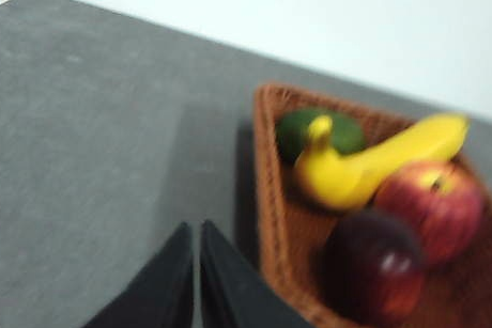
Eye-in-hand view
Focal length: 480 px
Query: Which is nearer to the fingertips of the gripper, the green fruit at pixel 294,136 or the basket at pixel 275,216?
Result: basket
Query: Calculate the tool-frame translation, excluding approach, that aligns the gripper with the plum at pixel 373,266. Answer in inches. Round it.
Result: right: 4 and down: 4
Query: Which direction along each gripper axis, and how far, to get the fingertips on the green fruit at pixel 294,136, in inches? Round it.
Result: right: 3, down: 4 and forward: 11
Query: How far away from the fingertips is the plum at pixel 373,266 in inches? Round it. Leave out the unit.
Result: 7
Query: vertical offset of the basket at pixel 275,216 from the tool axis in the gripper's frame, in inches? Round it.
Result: down: 3
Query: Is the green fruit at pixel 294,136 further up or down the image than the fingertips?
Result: Up.
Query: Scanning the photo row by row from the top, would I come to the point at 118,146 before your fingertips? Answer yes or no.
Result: Yes.
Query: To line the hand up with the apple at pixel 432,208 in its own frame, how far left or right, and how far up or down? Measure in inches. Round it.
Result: right: 6 and down: 4
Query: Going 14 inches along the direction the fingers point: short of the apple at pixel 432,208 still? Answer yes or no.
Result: No.
